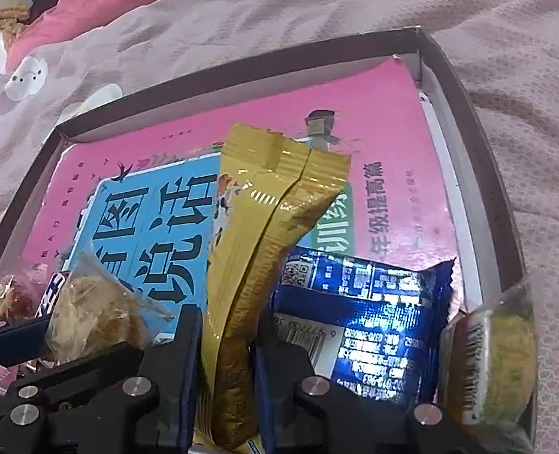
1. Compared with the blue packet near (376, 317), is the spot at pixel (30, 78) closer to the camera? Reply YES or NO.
NO.
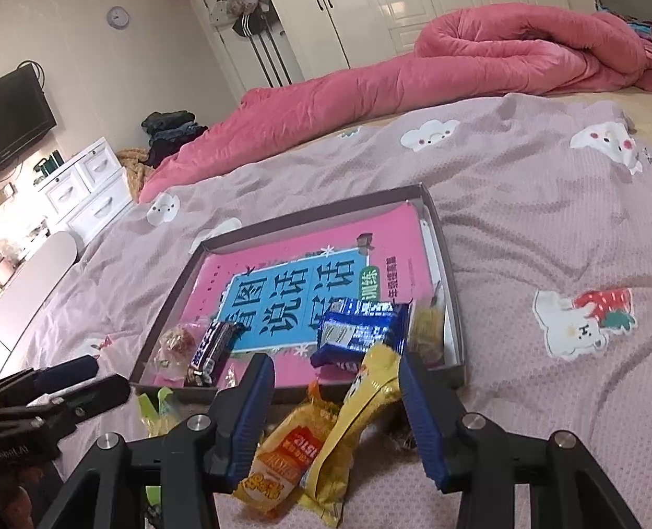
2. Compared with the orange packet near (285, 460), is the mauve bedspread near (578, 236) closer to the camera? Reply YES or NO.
NO.
